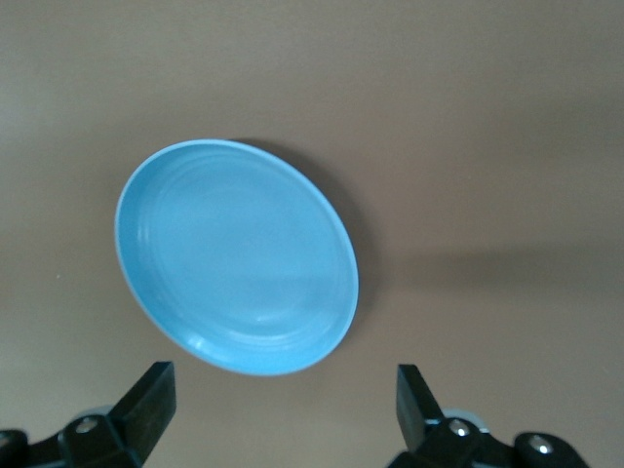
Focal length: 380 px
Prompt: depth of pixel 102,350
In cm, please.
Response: 41.2 cm.

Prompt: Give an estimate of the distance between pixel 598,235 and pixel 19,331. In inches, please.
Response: 22.7 in.

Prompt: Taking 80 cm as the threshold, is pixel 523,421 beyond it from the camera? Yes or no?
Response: No.

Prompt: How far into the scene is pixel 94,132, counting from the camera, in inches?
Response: 11.8 in.

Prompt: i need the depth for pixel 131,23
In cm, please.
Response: 25.7 cm.

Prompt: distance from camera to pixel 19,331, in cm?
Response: 44.1 cm.

